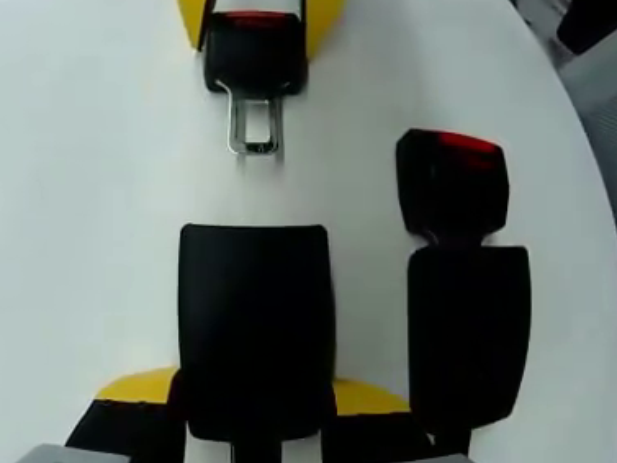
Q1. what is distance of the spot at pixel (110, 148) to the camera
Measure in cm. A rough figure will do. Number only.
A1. 14

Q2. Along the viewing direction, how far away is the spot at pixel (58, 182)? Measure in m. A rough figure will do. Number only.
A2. 0.14

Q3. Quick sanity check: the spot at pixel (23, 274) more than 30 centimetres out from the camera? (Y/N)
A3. N

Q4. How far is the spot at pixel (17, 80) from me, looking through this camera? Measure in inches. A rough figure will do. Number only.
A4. 6

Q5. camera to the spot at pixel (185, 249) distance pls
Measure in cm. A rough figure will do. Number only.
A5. 11

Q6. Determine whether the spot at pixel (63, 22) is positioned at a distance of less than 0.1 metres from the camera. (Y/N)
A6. N

